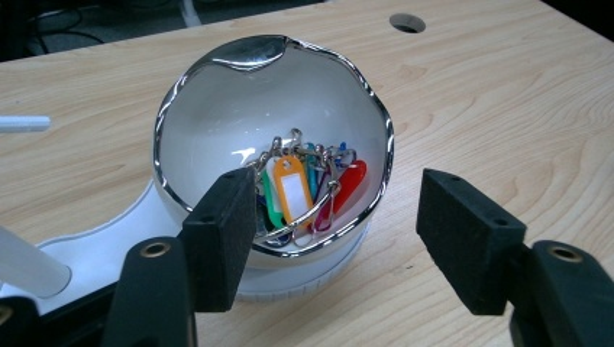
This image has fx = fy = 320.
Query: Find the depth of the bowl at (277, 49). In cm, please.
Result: 16.6
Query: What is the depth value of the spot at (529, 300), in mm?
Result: 63
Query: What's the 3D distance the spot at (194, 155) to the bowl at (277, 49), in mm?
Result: 86
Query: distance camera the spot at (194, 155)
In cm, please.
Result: 20.3
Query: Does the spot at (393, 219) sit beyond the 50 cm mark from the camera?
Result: no
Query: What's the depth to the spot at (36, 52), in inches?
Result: 50.4
